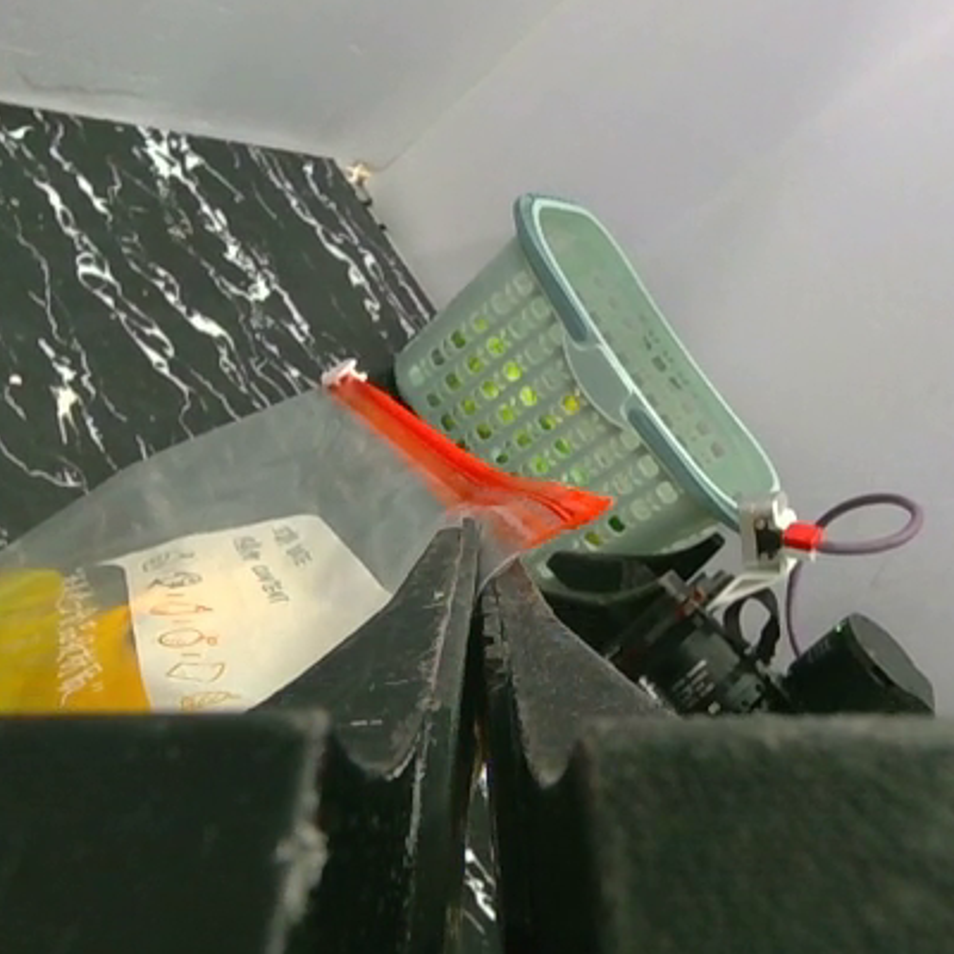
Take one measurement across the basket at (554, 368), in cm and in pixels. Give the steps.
Physical size ~ 23.6 cm
Edge pixels: (473, 282), (713, 525)
Size in the image = sqrt((713 - 473)**2 + (525 - 282)**2) = 342 px
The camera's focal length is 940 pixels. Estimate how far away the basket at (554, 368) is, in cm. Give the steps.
Depth = focal length * physical size / size in the image = 940 * 23.6 / 342 = 64.9 cm
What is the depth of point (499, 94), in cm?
91.7
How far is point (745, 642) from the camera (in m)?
0.56
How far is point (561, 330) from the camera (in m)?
0.62
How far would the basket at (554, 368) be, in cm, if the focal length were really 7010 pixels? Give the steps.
Depth = focal length * physical size / size in the image = 7010 * 23.6 / 342 = 483.7 cm
